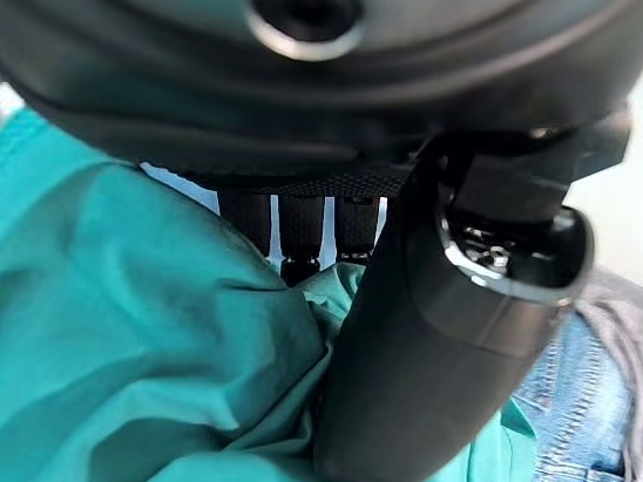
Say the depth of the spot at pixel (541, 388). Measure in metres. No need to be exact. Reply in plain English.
In this image, the depth of the spot at pixel (541, 388) is roughly 0.34 m.
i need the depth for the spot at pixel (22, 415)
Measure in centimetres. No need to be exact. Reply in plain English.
The spot at pixel (22, 415) has a depth from the camera of 8 cm.
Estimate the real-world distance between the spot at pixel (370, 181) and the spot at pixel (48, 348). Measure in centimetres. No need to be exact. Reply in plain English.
The distance of the spot at pixel (370, 181) from the spot at pixel (48, 348) is about 9 cm.
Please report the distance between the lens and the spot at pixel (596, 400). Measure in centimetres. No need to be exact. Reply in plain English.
The spot at pixel (596, 400) is at a depth of 34 cm.
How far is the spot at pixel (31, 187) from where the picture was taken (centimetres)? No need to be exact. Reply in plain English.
The z-distance from the camera to the spot at pixel (31, 187) is 10 cm.
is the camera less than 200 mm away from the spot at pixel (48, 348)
yep
